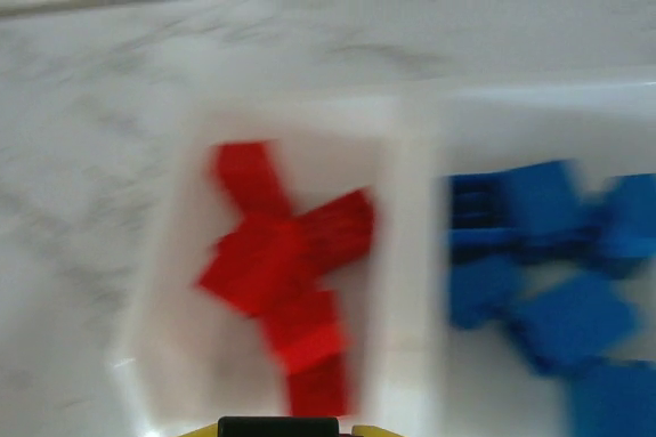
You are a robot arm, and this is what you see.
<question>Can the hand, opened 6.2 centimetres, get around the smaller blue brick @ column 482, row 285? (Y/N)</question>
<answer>Y</answer>
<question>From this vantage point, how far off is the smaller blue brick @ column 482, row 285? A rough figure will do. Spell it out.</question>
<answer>twenty-one centimetres</answer>
